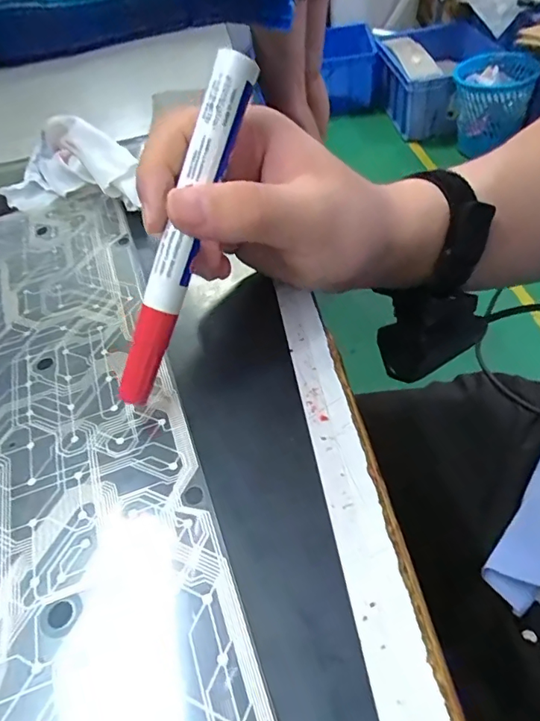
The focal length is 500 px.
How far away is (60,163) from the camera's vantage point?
346 mm

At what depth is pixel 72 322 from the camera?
0.27 meters

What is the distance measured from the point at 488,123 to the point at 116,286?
7.096 ft

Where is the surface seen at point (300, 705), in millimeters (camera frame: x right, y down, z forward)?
(9, 100, 146)

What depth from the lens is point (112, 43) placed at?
601mm

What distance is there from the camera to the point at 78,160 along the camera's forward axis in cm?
34.4

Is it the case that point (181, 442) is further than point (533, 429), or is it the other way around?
point (533, 429)

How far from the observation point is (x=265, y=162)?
20.6 cm

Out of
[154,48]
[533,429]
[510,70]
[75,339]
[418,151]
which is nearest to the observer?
[75,339]

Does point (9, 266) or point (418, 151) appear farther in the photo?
point (418, 151)

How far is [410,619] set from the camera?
0.16 meters

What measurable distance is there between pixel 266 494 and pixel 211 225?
0.10 meters

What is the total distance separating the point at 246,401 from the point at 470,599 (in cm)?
23.3

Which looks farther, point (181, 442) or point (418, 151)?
point (418, 151)

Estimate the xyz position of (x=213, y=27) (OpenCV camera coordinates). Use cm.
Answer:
(-7.3, -43.0, 65.0)

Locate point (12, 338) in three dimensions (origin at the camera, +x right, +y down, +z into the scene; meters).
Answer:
(-0.137, -0.012, 0.268)

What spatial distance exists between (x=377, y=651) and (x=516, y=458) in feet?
0.97

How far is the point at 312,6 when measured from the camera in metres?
1.34

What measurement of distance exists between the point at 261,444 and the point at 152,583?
6.6cm

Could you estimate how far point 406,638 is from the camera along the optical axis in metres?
0.16

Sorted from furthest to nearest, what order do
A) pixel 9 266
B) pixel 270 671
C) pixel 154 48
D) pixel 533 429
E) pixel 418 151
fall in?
1. pixel 418 151
2. pixel 154 48
3. pixel 533 429
4. pixel 9 266
5. pixel 270 671

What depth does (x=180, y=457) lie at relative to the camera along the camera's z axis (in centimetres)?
20.7

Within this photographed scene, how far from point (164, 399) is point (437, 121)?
251.9 centimetres
